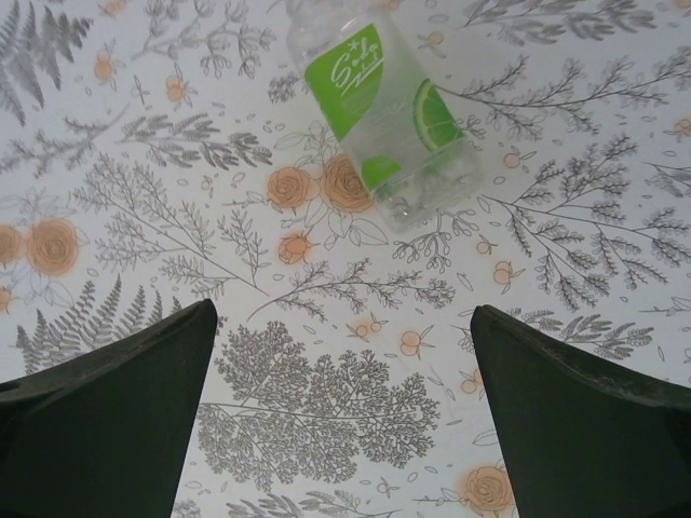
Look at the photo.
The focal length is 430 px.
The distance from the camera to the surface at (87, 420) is 0.077 metres.
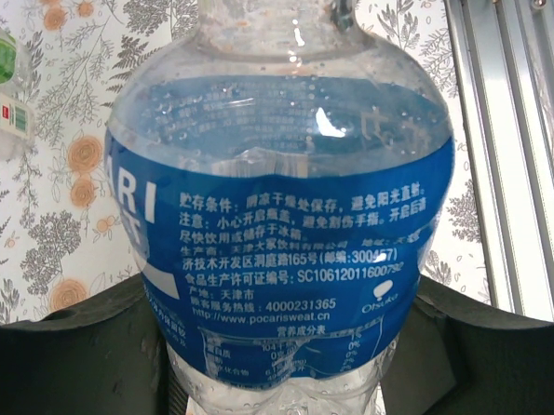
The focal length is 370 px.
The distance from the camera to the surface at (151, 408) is 0.089 metres.
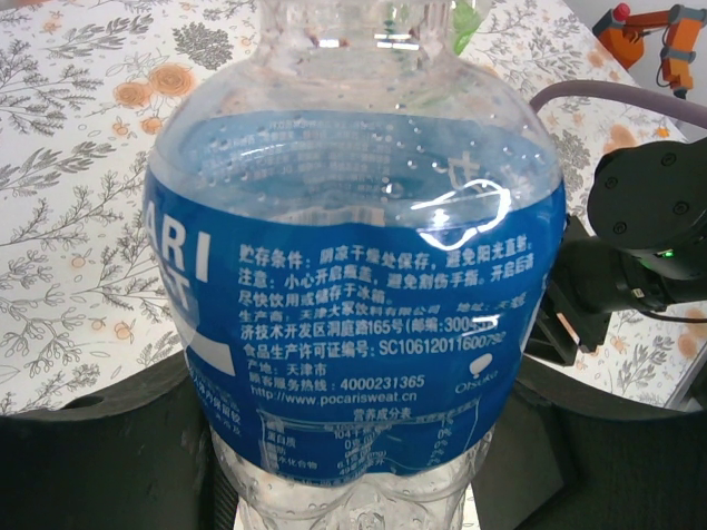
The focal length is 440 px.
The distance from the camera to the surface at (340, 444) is 0.068 metres.
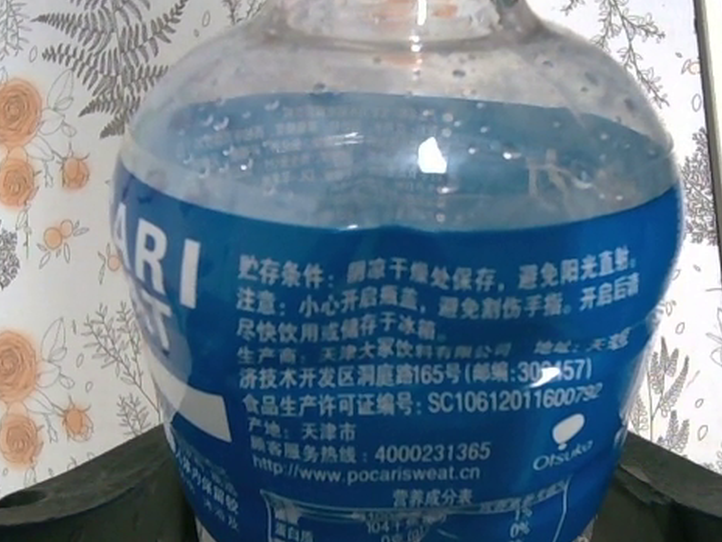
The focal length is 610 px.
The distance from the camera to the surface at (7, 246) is 0.361 metres.
